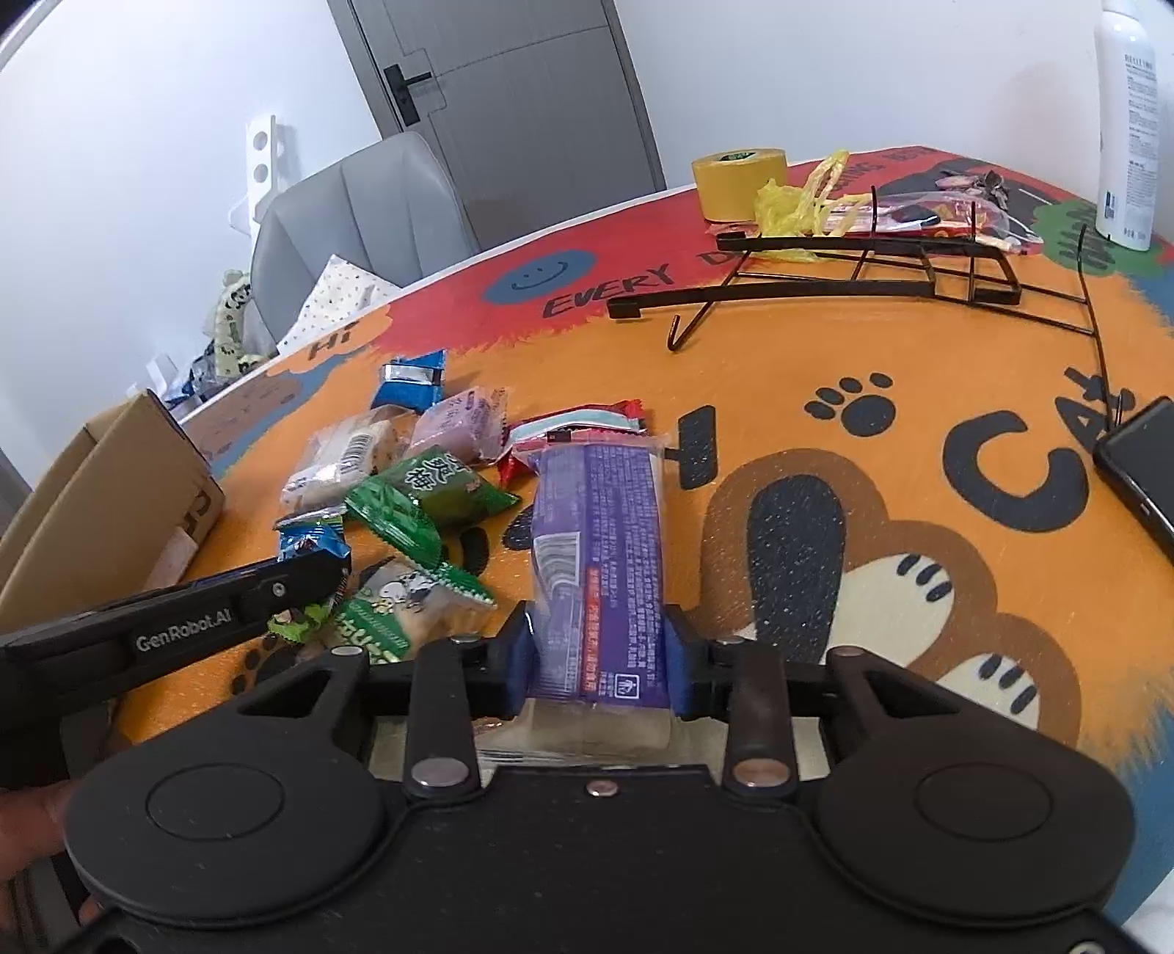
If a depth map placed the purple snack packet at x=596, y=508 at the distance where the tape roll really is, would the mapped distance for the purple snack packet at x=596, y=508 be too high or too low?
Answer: Too high
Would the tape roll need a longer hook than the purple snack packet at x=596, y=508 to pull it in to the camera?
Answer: Yes
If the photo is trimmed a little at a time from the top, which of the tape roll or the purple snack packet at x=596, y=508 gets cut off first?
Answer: The tape roll
